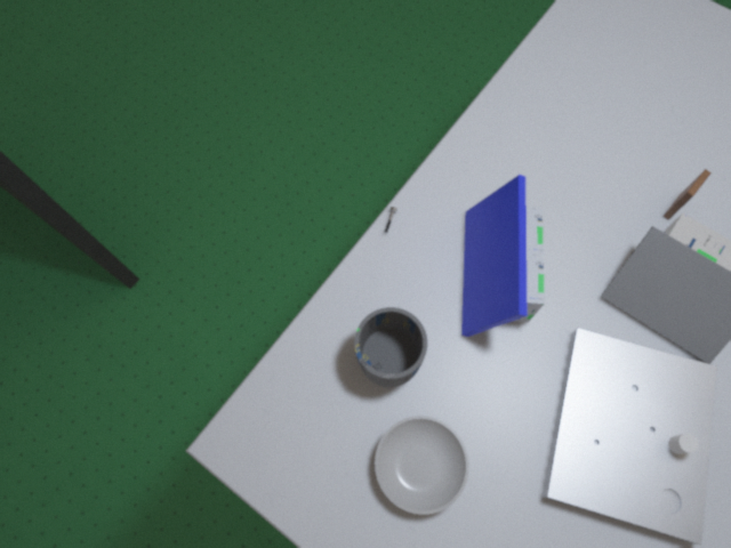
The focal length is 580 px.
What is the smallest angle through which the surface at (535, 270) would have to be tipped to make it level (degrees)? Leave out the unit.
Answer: 0
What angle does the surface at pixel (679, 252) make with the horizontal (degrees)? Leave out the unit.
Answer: 34
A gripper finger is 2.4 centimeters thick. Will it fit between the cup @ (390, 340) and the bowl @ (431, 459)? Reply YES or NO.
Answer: YES.
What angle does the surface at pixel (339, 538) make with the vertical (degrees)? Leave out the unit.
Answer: 90
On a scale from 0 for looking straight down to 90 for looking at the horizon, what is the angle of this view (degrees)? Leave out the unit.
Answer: 21
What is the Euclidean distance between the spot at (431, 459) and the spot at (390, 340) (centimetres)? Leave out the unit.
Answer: 13.1
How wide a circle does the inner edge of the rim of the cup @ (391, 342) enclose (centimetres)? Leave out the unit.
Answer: 6.4
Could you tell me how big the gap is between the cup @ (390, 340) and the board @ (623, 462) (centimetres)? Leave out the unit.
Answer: 14.9
